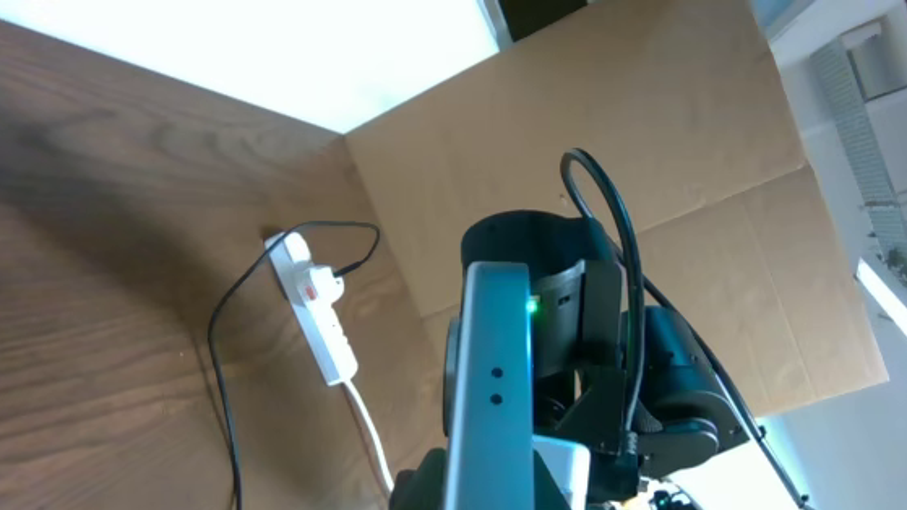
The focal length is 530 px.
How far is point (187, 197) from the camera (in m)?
0.568
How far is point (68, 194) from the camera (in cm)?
43.1
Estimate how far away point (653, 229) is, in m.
0.968
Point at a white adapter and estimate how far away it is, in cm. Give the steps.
Pixel: (312, 285)
Edge pixels: (289, 234), (354, 374)
Size in the image = √((354 - 289)² + (374 - 234)²) = 154 px
Real size ≈ 20.5 cm
Distance = focal length · real size / size in the image = 530 · 20.5 / 154 = 70.6 cm
